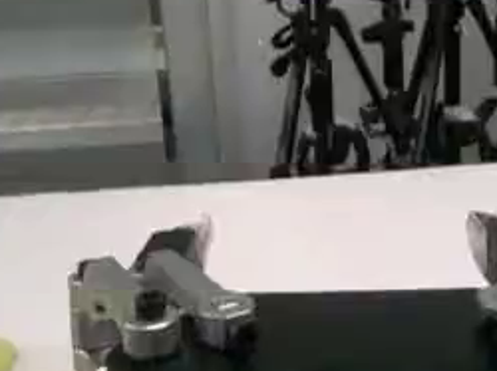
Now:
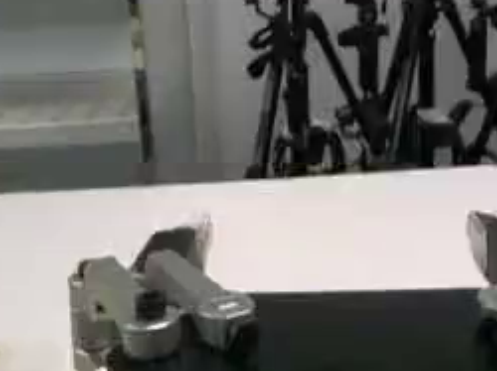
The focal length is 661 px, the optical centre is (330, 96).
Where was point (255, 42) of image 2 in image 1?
[277, 41]
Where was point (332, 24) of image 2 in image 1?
[356, 21]
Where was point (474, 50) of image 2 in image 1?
out of view
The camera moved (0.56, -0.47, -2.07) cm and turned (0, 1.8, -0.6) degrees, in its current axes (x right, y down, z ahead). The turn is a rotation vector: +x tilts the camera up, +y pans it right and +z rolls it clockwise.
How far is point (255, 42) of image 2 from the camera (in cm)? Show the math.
In image 1: (277, 41)
Lens distortion: small
Corrected for the turn = (277, 41) rotated by (0, -1.8, 0.6) degrees = (257, 40)
Parallax in x = 257 − 255 = 2 px, too small to triangulate
Estimated depth ≈ 142.5 cm
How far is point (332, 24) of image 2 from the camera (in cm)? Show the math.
In image 1: (356, 21)
Lens distortion: small
Corrected for the turn = (356, 21) rotated by (0, -1.8, 0.6) degrees = (336, 21)
Parallax in x = 336 − 332 = 4 px, too small to triangulate
Estimated depth ≈ 168.4 cm
